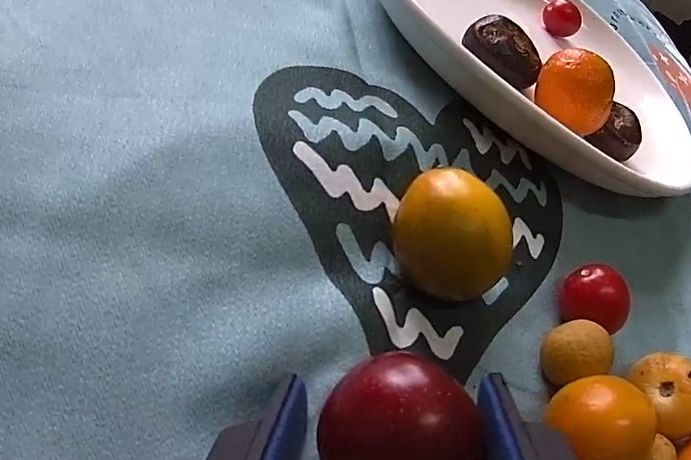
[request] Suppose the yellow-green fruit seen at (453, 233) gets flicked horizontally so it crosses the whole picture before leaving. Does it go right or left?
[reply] Left.
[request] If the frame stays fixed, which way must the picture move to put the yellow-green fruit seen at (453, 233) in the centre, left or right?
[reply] Left.
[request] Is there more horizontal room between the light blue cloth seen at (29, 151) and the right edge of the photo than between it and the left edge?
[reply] Yes.
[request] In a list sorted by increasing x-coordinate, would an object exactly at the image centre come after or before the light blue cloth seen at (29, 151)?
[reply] After.
